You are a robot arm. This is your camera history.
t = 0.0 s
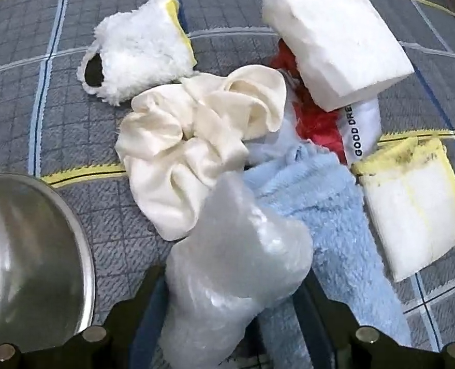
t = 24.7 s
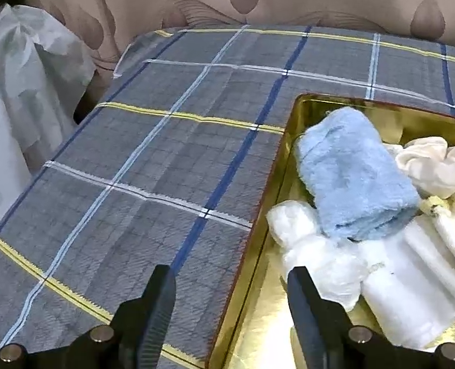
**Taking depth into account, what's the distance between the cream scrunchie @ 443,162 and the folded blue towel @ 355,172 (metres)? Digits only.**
0.063

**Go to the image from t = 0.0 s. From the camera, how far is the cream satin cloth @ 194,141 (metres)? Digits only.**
0.148

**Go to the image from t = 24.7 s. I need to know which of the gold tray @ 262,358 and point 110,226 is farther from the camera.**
point 110,226

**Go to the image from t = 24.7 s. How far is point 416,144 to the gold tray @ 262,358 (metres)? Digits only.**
0.180

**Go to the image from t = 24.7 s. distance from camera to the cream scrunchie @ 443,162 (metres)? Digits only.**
0.172

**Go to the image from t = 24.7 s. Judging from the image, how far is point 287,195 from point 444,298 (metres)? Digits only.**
0.138

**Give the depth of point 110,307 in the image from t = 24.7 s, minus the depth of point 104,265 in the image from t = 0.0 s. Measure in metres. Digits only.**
0.067

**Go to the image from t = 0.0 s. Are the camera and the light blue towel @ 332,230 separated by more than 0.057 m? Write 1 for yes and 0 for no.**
1

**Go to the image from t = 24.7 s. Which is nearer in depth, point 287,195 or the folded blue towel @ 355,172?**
folded blue towel @ 355,172

